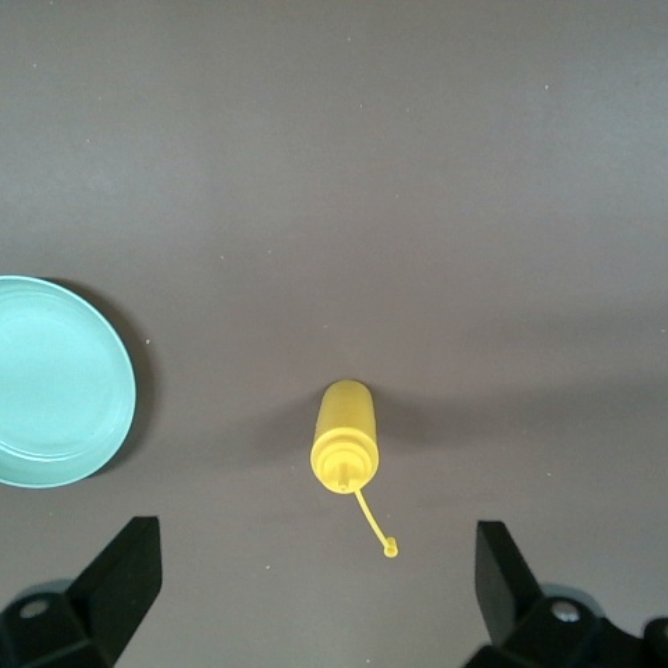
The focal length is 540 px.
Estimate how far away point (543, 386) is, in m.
0.505
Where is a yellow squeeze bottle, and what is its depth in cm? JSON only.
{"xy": [344, 451], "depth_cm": 36.1}
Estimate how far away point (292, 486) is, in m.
0.527
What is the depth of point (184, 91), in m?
0.455
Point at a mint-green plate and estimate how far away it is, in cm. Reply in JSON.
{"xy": [25, 379], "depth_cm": 49.9}
